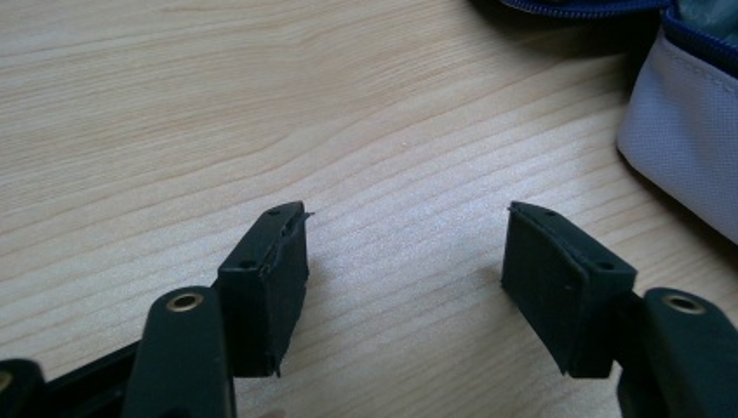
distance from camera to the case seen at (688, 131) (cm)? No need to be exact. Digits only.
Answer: 11
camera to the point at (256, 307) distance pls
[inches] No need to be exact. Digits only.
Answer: 3
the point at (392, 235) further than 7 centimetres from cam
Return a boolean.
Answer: true
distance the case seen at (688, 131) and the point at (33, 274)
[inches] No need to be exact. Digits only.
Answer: 8
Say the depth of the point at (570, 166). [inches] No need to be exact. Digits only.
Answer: 5
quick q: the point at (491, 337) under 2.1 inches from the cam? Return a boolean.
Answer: false
